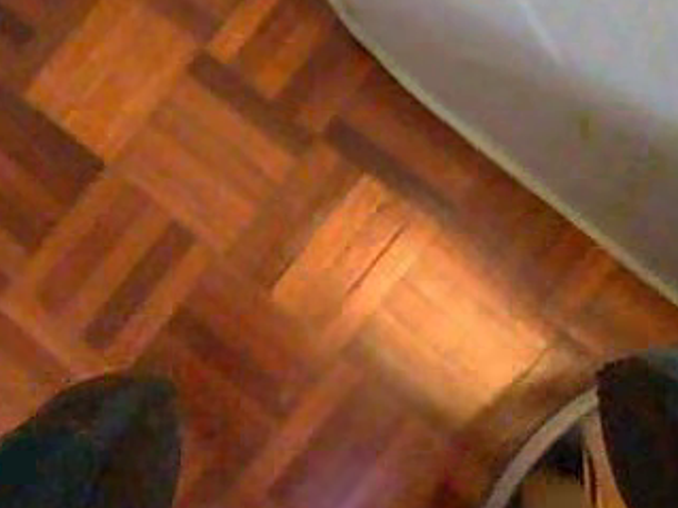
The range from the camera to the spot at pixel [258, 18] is 0.712m.
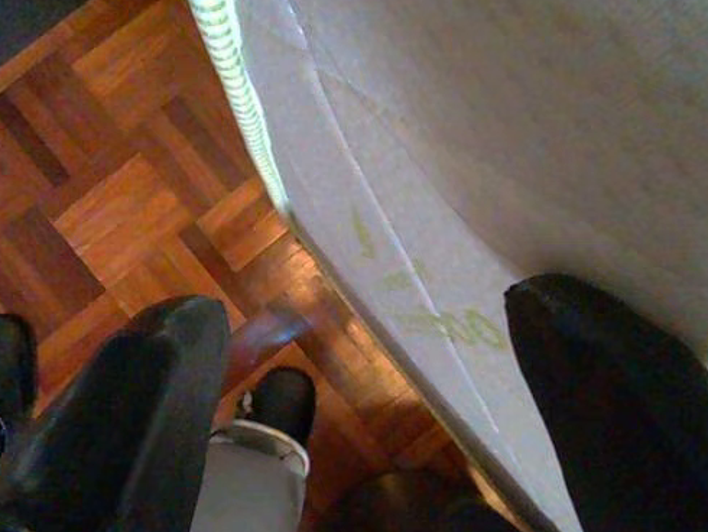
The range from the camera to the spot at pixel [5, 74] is 0.649m.
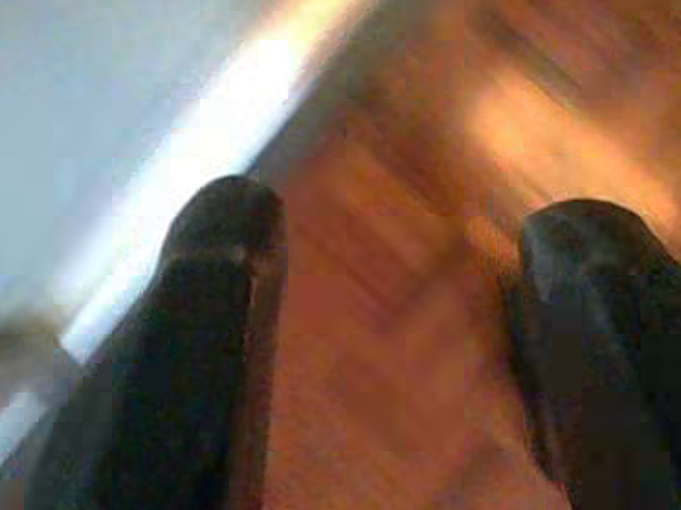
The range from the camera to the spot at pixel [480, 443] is 0.706m.
